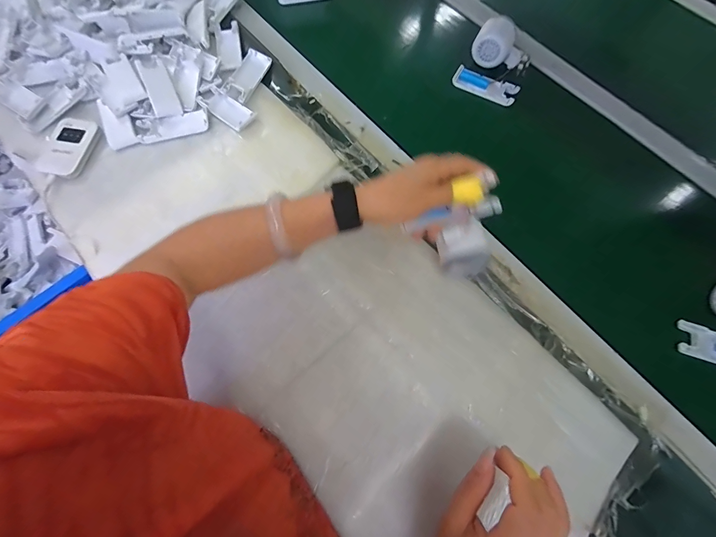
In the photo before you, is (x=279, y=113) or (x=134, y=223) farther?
(x=279, y=113)

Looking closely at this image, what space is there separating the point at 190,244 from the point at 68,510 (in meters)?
0.215

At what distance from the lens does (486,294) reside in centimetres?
42.3

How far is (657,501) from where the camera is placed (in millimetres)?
362

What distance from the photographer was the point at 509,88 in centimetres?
54.7

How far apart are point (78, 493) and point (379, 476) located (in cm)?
28.5

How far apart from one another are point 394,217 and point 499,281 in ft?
0.595

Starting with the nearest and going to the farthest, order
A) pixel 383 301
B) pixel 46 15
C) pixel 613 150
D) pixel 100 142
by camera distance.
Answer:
pixel 383 301, pixel 100 142, pixel 46 15, pixel 613 150

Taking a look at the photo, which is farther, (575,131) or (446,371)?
(575,131)

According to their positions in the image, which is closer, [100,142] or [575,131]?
[100,142]

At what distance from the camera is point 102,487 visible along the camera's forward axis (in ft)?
0.508

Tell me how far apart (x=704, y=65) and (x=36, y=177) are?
1640 millimetres

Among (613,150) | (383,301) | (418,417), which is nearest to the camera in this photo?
(418,417)

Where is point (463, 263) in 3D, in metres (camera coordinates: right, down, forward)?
(0.127, -0.006, 0.400)

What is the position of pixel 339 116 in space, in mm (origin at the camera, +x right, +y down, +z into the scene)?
(-29, -240, 525)

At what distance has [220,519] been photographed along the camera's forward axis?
0.663ft

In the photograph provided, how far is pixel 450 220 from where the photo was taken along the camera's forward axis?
0.360 meters

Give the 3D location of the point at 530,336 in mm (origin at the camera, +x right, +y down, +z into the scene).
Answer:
(211, 83, 405)

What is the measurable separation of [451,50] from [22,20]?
79.2cm

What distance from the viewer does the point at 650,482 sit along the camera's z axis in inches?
14.23

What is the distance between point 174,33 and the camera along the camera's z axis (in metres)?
0.537

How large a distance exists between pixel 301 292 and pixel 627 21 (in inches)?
78.77

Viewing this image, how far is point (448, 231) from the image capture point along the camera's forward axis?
1.210ft
